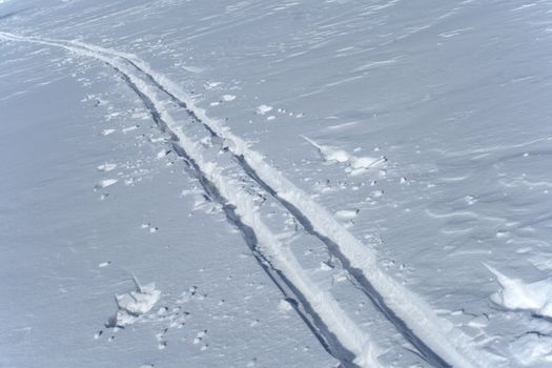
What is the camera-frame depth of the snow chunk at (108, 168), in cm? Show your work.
Opposite edges: (96, 167), (116, 167)
Actual span across the line of sight ≈ 21.9 cm
Apparent span = 116 − 96 = 20 px
Focal length ≈ 580 px
Distance from the camera = focal length × actual span ÷ apparent span = 580 × 21.9 ÷ 20 = 635.1 cm
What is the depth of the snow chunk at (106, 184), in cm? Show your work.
Opposite edges: (95, 187), (118, 180)
Actual span across the line of sight ≈ 25.1 cm
Apparent span = √((118 − 95)² + (187 − 180)²) = 24 px
Distance from the camera = focal length × actual span ÷ apparent span = 580 × 25.1 ÷ 24 = 606.6 cm
